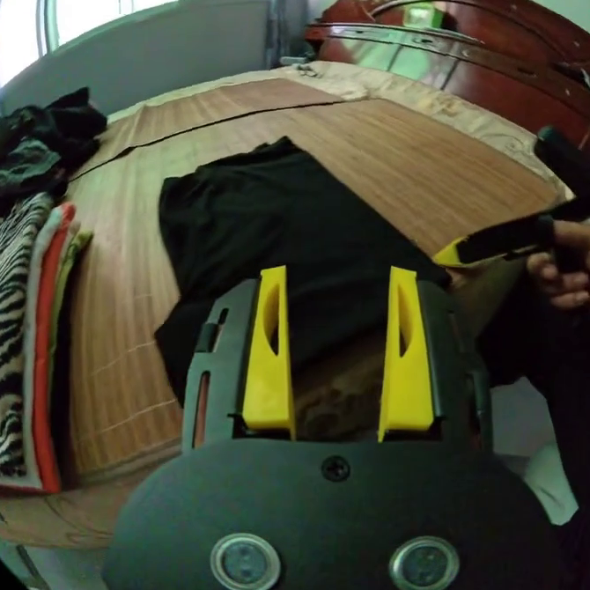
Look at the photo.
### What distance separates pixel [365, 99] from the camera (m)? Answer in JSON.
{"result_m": 0.731}

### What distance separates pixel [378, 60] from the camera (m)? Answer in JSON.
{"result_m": 0.824}

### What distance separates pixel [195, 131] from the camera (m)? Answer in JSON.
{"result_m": 0.581}

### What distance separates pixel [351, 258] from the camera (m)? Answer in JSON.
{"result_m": 0.273}

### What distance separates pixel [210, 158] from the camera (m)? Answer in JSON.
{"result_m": 0.472}

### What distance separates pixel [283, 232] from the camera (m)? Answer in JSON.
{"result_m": 0.304}

